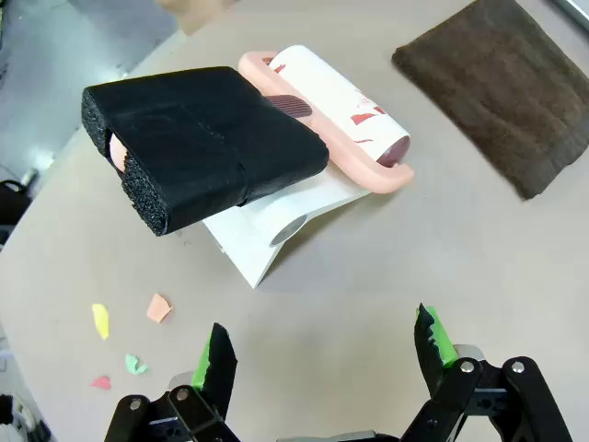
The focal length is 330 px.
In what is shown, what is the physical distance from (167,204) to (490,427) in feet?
0.889

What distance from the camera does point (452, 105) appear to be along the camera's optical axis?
0.230 m

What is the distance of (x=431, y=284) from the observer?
22.5 centimetres

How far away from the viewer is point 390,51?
250 millimetres

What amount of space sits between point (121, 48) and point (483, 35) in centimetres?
138.8

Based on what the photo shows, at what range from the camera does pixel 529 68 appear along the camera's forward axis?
221mm

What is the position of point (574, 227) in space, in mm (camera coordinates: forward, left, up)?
(209, -226, 9)

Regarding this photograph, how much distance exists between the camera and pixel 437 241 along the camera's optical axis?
22.8 centimetres

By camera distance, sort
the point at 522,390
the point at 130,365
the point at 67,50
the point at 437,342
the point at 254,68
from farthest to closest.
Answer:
the point at 67,50 > the point at 130,365 > the point at 254,68 > the point at 437,342 > the point at 522,390

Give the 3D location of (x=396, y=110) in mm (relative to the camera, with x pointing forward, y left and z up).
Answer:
(243, -76, 101)

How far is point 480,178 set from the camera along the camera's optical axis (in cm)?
22.7

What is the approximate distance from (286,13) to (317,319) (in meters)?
0.280

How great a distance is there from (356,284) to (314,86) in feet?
0.449

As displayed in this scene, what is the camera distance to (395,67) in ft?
0.812

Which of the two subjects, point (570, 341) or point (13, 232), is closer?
point (570, 341)

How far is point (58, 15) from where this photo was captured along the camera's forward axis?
4.097ft

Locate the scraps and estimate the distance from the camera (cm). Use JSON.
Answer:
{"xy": [159, 307], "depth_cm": 25.7}

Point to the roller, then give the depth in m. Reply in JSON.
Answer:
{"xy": [340, 110], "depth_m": 0.178}

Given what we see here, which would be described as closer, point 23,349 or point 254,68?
point 254,68
